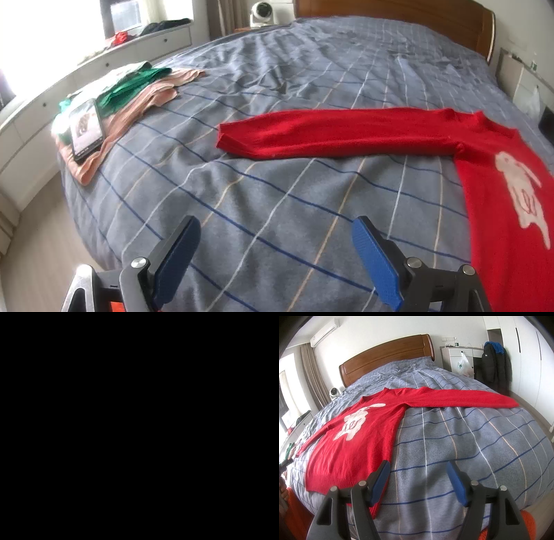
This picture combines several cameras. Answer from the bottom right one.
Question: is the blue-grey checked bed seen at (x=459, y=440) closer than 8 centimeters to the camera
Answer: no

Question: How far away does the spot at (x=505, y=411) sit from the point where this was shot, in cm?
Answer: around 18.8 centimeters

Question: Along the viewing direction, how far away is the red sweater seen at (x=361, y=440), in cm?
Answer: around 21.2 centimeters

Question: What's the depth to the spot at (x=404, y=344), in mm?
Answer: around 1226 millimeters

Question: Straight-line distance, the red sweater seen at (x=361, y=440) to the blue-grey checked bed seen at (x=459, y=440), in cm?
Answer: around 20.0 centimeters

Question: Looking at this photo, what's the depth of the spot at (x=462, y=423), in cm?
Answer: around 20.3 centimeters

